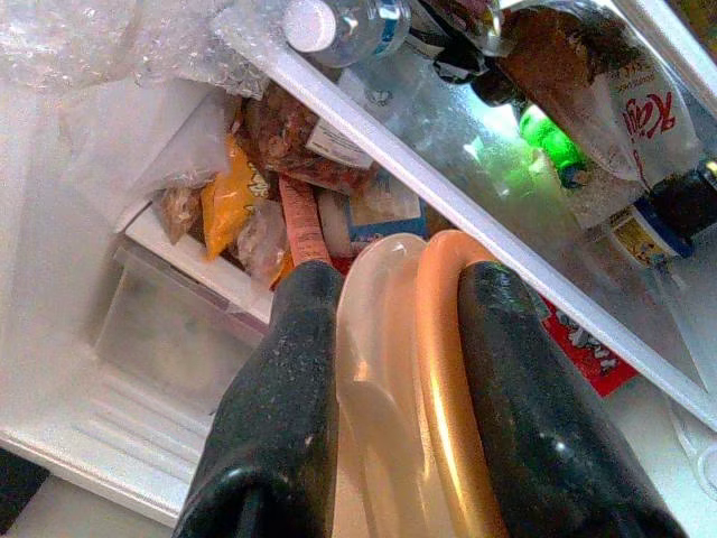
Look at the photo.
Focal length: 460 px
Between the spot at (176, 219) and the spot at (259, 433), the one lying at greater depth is the spot at (176, 219).
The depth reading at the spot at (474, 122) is 20 inches.
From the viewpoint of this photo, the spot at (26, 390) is 19 inches away.
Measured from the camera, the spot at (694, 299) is 21 inches away.
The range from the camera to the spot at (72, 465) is 20 inches.
